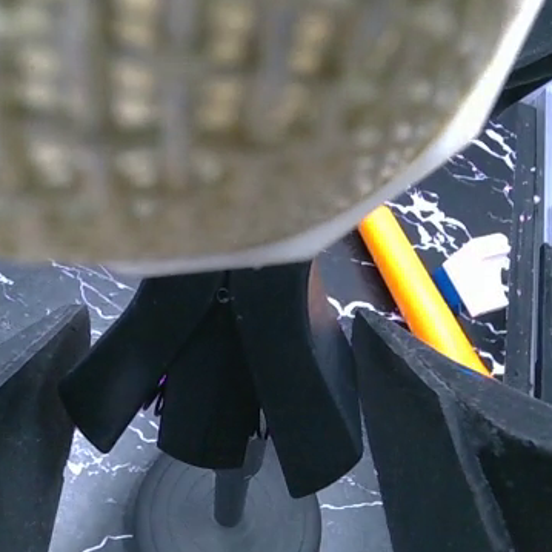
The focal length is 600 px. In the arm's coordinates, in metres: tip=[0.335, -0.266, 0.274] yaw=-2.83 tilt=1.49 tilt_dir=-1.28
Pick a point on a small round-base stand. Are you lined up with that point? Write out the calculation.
Small round-base stand: at (226, 543)
Where the gripper would land if lowered vertically: (108, 520)
Gap right in the image ~ 0.071 m
Gap up in the image ~ -0.010 m
Image right, in the arm's axes = (cos(yaw), sin(yaw)) = (cos(-2.83), sin(-2.83)) = (-0.952, -0.307)
Image up, in the arm's axes = (-sin(yaw), cos(yaw)) = (0.307, -0.952)
Move = gap right * image right + gap up * image up = 0.071 * (-0.952, -0.307) + (-0.010) * (0.307, -0.952) = (-0.071, -0.012) m
New position = tip + move = (0.335, -0.266) + (-0.071, -0.012) = (0.264, -0.278) m
Length of the move = sqrt((-0.071)**2 + (-0.012)**2) = 0.072 m
Lined up (within 0.02 m)? 0.072 >= 0.02, so no
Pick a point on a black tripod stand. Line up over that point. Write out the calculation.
Black tripod stand: at (223, 349)
Where the gripper would land if lowered vertically: (108, 520)
Gap right in the image ~ -0.009 m (measured parallel to the ground, though from here the point appears right of the landing spot)
Gap up in the image ~ -0.027 m (measured parallel to the ground, though from here the point appears above the landing spot)
Image right, in the arm's axes = (cos(yaw), sin(yaw)) = (cos(-2.83), sin(-2.83)) = (-0.952, -0.307)
Image up, in the arm's axes = (-sin(yaw), cos(yaw)) = (0.307, -0.952)
Move = gap right * image right + gap up * image up = -0.009 * (-0.952, -0.307) + (-0.027) * (0.307, -0.952) = (0.000, 0.028) m
New position = tip + move = (0.335, -0.266) + (0.000, 0.028) = (0.335, -0.238) m
Length of the move = sqrt(0.000**2 + 0.028**2) = 0.028 m
Lined up already (within 0.02 m)? 0.028 >= 0.02, so no
